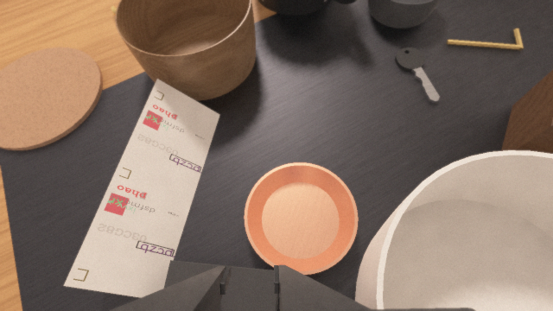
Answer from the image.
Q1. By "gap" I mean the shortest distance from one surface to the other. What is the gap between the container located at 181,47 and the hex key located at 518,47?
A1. 6 in

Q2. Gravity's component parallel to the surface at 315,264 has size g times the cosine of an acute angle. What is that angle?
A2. 36 degrees

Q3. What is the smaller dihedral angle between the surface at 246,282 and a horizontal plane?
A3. 0 degrees

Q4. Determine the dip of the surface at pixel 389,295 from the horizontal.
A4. 0 degrees

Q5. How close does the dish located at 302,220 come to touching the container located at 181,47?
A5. 3 in

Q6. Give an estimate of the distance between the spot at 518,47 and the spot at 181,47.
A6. 11 in

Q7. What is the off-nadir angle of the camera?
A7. 26 degrees

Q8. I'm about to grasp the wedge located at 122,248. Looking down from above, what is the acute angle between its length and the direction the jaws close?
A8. 78 degrees

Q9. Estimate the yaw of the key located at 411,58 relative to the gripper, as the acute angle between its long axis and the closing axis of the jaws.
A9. 67 degrees

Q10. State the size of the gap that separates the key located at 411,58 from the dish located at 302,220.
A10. 4 in

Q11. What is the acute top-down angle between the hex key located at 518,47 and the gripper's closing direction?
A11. 11 degrees

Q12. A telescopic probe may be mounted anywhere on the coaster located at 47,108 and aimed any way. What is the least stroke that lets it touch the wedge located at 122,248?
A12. 3 in

